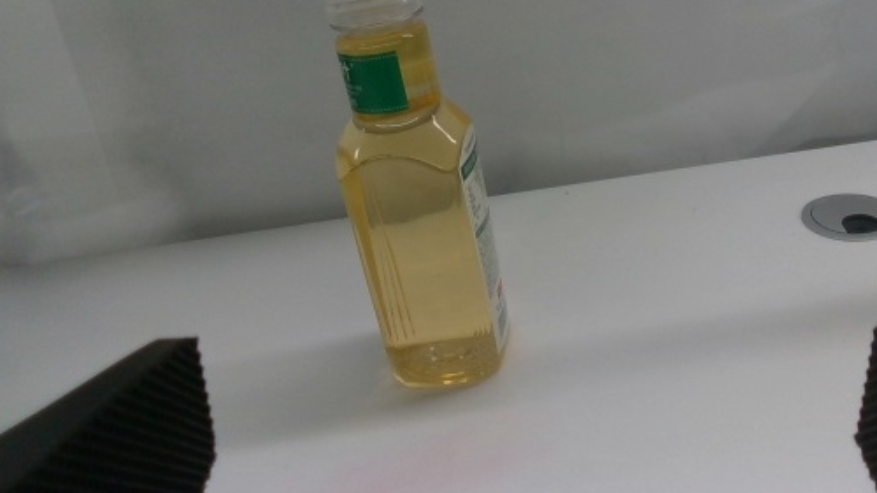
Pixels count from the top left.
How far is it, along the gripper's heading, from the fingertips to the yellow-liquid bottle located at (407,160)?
approximately 8.4 in
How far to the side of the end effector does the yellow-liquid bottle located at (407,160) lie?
left by 1.9 in
